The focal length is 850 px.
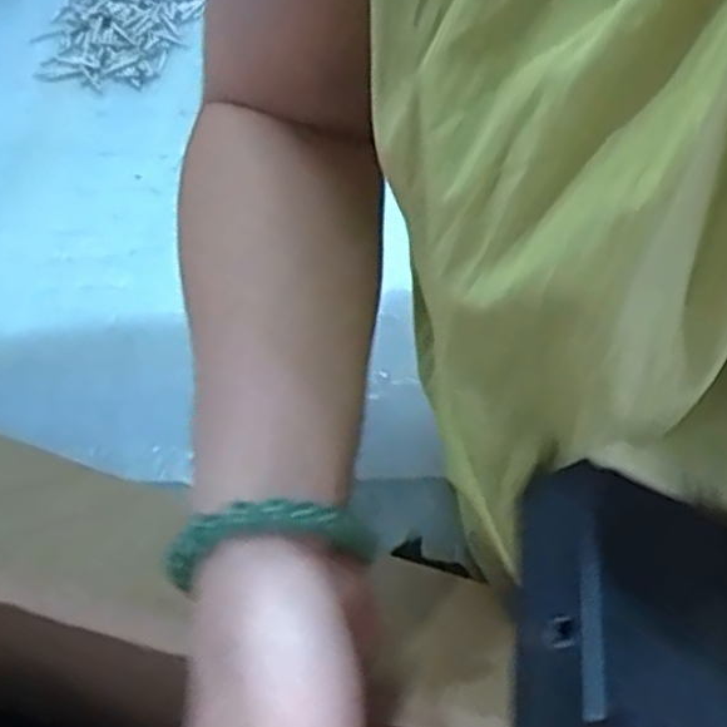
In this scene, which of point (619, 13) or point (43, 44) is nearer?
point (619, 13)

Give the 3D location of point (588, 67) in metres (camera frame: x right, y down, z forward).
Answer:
(0.042, -0.054, 0.152)

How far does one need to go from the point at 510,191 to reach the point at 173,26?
650mm

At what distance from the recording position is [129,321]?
22.21 inches

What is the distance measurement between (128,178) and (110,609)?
39.7cm

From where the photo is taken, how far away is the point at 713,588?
0.24 meters

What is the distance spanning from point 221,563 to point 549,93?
15.5 centimetres

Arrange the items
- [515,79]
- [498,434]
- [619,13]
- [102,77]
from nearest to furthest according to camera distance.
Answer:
[619,13], [515,79], [498,434], [102,77]

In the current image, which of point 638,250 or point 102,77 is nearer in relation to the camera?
point 638,250

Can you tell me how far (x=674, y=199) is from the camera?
0.497 feet

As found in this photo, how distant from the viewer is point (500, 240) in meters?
0.18

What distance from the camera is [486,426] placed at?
23.2 centimetres

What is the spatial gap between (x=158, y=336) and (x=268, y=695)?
0.36m

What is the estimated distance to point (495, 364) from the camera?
0.21 metres

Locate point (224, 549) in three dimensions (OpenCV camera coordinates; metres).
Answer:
(-0.037, 0.052, 0.245)

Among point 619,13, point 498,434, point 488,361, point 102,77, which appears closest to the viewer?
point 619,13

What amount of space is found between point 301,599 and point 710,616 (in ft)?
0.38

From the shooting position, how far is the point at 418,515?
0.47 m

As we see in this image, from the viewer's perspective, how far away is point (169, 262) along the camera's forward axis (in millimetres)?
590

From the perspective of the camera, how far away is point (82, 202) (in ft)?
2.05

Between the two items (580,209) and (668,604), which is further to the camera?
(668,604)

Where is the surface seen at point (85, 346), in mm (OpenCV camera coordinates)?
(-170, -11, 553)

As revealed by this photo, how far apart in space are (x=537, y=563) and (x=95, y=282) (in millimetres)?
443
